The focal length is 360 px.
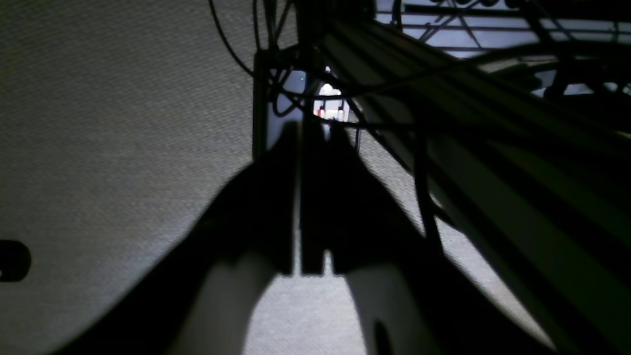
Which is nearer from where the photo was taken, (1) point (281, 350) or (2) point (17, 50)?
(2) point (17, 50)

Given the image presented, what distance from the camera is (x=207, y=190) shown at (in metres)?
0.687

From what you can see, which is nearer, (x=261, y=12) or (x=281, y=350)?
(x=261, y=12)

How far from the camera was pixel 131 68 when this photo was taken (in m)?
0.565

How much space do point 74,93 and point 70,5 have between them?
0.432ft

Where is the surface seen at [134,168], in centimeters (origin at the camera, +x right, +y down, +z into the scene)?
(-32.9, -1.7, 64.4)

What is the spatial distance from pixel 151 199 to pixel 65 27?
1.023ft

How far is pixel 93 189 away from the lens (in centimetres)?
65.3

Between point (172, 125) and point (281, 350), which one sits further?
point (281, 350)

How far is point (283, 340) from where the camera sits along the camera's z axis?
3.084ft

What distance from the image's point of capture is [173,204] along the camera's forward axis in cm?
69.1

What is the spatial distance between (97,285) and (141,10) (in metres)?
0.578

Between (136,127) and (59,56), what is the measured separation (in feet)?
0.487

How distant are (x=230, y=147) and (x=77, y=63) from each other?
268 millimetres

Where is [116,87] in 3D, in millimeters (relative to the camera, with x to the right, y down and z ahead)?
(-323, -146, 576)

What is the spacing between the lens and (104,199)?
0.666 m

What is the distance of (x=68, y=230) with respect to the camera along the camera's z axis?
687mm

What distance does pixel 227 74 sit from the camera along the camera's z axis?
58.7cm

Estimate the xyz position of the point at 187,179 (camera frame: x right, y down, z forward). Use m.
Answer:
(-0.240, 0.004, 0.668)

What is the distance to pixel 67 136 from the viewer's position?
602 mm

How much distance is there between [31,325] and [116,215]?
386 millimetres
